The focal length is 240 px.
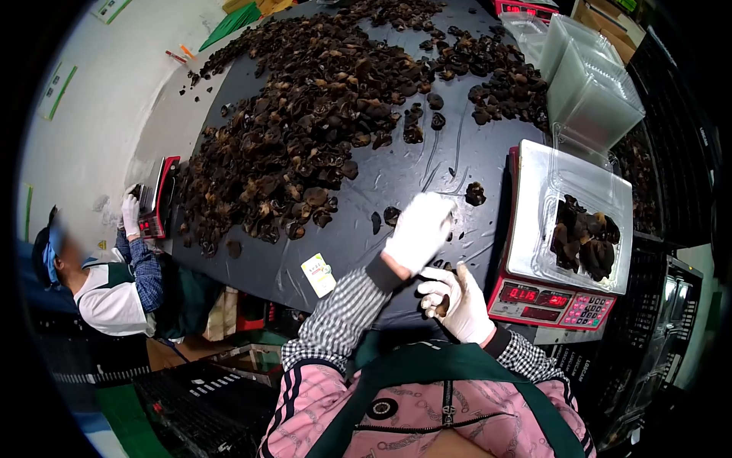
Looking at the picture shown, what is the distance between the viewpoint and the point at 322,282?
468 millimetres

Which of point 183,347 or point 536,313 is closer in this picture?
point 536,313

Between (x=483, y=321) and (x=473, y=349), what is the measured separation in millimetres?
51

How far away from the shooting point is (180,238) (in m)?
0.607

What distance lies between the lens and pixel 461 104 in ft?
1.513

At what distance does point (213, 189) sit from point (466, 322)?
600 mm

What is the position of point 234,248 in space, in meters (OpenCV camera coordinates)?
(-0.358, 0.060, 0.524)

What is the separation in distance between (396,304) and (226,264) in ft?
1.499

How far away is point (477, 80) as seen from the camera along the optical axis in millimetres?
462

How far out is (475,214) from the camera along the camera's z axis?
1.385 ft

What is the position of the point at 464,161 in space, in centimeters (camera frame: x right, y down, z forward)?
(18.8, -13.1, 44.2)

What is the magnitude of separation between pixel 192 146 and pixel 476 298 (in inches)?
40.22

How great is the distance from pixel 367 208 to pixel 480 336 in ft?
1.045

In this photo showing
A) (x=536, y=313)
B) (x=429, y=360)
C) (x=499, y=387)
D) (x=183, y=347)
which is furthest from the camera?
(x=183, y=347)

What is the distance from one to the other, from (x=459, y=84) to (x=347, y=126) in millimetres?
301

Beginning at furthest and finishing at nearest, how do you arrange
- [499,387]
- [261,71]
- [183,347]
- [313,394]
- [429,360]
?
[183,347], [261,71], [429,360], [313,394], [499,387]

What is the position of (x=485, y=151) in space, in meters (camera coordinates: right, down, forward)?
(0.236, -0.154, 0.435)

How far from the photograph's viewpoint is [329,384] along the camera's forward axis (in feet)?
0.832

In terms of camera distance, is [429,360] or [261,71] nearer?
[429,360]

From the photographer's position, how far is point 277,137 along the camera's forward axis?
44.4cm

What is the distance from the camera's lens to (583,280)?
0.257m

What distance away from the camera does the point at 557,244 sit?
27.0cm

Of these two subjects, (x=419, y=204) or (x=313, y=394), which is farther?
(x=419, y=204)
